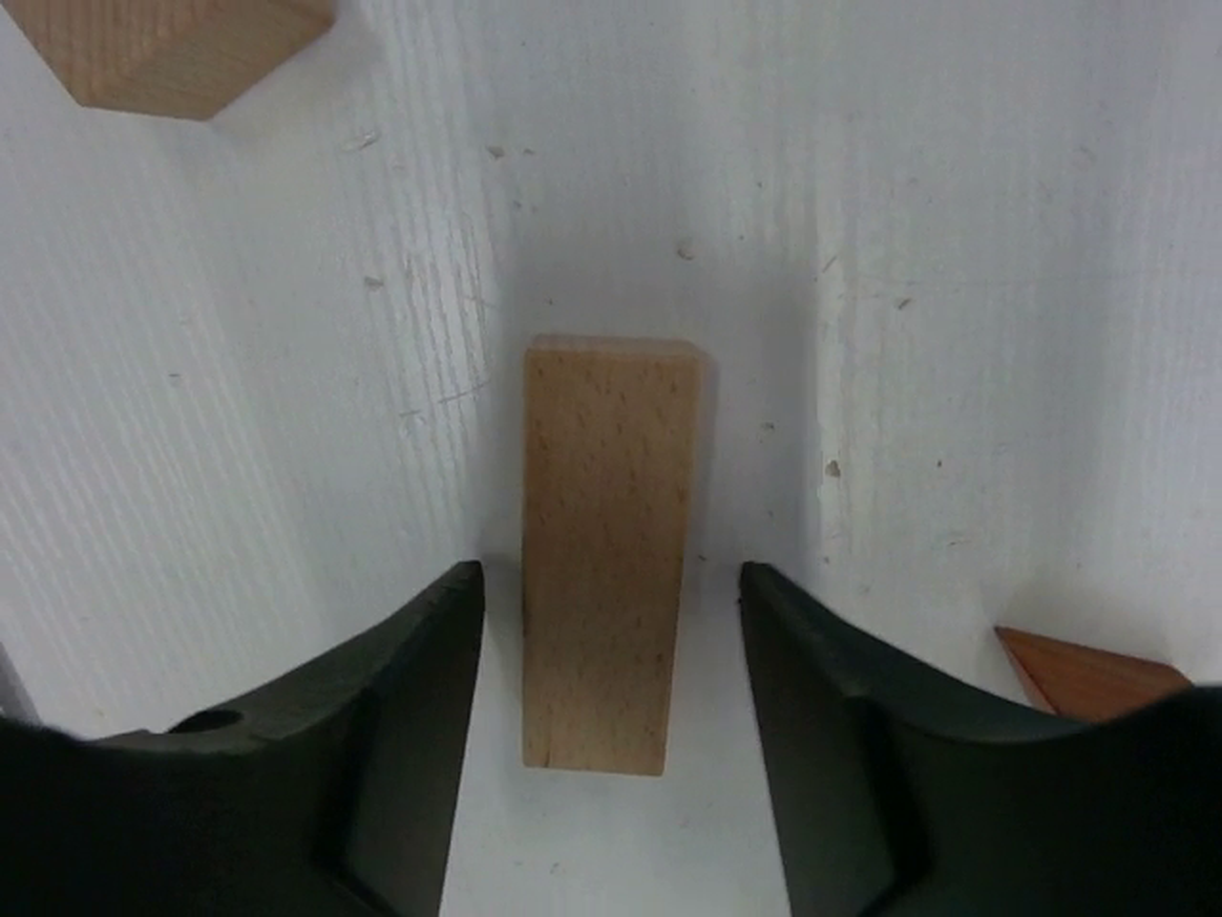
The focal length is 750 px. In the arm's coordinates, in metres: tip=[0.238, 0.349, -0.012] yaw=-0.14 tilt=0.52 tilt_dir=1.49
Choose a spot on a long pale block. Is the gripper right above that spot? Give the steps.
Long pale block: at (613, 402)
Where the gripper would land: (619, 560)
Offset right in the picture ~ 0.000 m
Offset up in the picture ~ 0.036 m
Picture right, in the arm's axes = (cos(yaw), sin(yaw)) = (cos(-0.14), sin(-0.14)) = (0.990, -0.140)
Picture up, in the arm's axes = (-sin(yaw), cos(yaw)) = (0.140, 0.990)
Move = offset right * picture right + offset up * picture up = 0.000 * (0.990, -0.140) + 0.036 * (0.140, 0.990) = (0.005, 0.036) m
Target = tip + move = (0.238, 0.349) + (0.005, 0.036) = (0.243, 0.385) m
Length of the move = sqrt(0.005**2 + 0.036**2) = 0.036 m
Lined up (within 0.02 m)? 0.036 >= 0.02, so no
